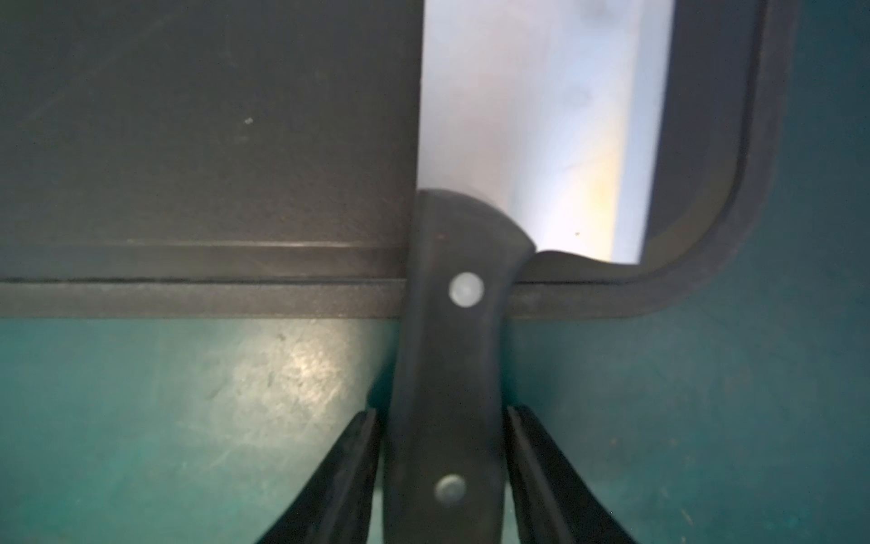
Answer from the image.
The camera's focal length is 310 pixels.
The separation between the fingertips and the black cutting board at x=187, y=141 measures 11cm.
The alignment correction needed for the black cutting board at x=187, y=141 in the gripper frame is 7cm left and 8cm up.
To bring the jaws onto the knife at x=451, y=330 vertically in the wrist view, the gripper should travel 4cm up.
